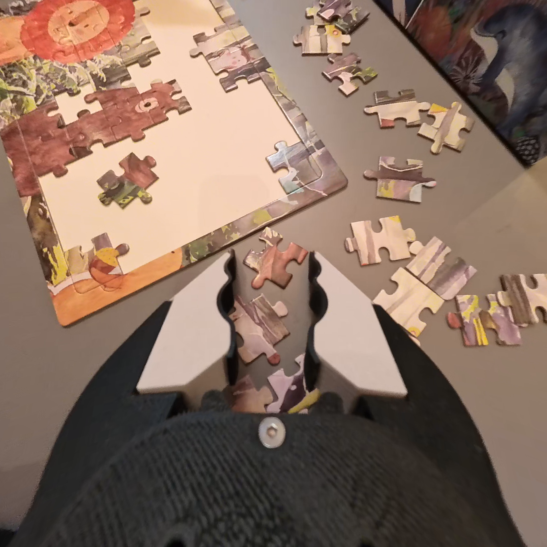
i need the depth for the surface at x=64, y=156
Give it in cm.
17.5 cm
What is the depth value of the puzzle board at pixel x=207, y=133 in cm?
17.9 cm
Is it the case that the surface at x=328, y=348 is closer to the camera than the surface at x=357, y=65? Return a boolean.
true
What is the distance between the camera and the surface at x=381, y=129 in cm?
17.7 cm
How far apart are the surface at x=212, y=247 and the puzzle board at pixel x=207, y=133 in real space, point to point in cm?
9.4 cm
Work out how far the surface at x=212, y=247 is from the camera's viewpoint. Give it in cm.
15.8 cm
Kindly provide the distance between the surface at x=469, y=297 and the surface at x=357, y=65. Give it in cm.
20.2 cm
